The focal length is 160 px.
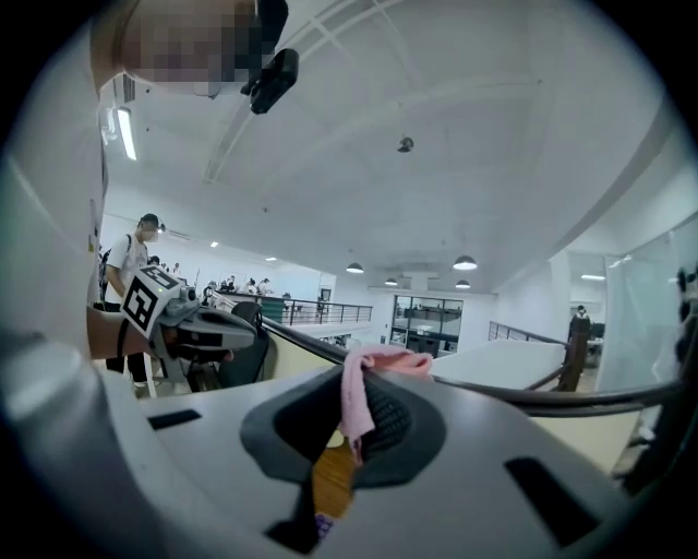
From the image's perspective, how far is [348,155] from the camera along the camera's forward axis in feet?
7.70

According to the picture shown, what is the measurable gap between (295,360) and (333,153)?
2.98m

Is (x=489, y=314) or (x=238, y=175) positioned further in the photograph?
(x=489, y=314)

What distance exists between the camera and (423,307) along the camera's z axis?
250.98 inches

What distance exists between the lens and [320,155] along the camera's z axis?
2384mm

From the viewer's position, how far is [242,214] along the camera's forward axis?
3214 mm

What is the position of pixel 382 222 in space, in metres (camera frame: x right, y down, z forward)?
(0.798, -1.548, 4.065)

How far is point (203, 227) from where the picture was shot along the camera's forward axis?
2.86 m

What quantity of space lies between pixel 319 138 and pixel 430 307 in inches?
256.53

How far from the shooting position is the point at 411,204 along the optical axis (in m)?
3.26

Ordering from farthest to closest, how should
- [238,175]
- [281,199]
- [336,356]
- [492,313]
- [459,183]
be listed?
1. [492,313]
2. [281,199]
3. [238,175]
4. [459,183]
5. [336,356]

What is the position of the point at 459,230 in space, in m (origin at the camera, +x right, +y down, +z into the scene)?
(2.787, -1.321, 3.696)

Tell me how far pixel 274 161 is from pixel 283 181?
1.810 ft

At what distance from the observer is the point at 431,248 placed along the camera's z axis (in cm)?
481.6

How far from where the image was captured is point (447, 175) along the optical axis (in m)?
2.34

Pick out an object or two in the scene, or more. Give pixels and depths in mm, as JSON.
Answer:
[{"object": "cloth", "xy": [360, 399], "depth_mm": 86}]

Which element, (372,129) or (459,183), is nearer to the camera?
(372,129)

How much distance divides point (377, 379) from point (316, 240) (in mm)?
5010
